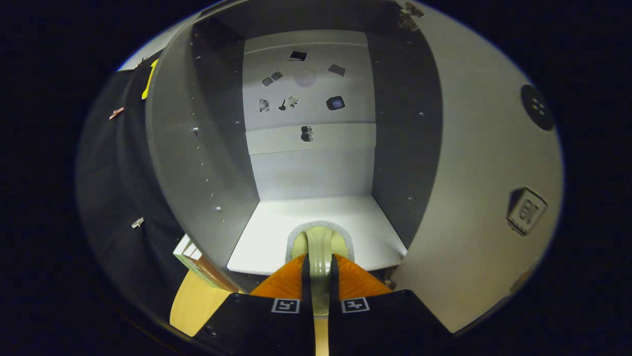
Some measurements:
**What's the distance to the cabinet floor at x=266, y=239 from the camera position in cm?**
Depth: 33.1 cm.

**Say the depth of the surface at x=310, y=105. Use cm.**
It's roughly 39.0 cm from the lens.

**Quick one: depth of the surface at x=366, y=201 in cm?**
Close to 44.4 cm.

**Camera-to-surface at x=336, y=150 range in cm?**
Close to 43.3 cm.

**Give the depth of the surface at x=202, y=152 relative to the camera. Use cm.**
Approximately 23.7 cm.

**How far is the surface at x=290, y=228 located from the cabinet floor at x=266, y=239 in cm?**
About 6.3 cm, straight-line.

